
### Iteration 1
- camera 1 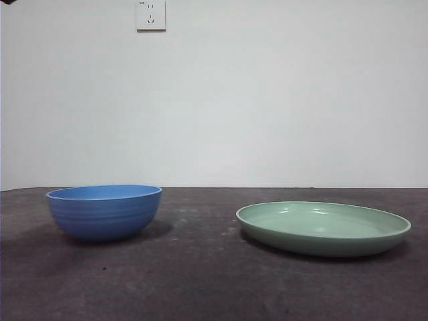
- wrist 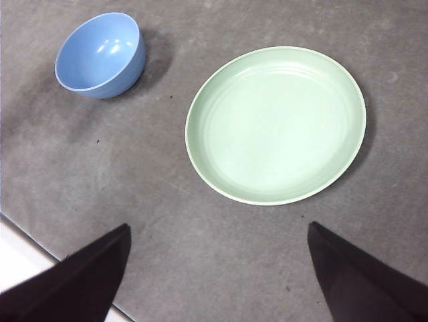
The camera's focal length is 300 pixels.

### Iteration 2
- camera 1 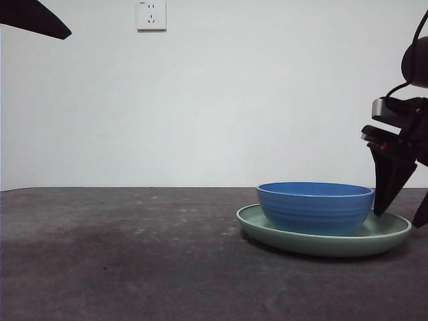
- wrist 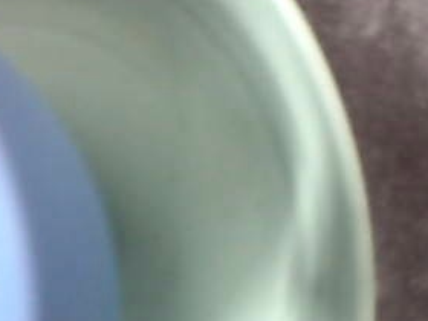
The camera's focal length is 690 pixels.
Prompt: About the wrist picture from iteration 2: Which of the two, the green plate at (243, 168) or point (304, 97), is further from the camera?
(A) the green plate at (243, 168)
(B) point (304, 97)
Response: (A)

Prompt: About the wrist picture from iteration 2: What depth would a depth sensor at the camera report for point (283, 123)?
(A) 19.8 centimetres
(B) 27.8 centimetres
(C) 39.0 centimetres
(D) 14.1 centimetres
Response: (D)

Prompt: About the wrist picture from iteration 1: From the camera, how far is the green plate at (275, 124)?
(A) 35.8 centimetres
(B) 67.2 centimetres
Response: (A)

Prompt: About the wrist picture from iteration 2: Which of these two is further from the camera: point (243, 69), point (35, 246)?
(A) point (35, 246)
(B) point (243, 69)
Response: (B)

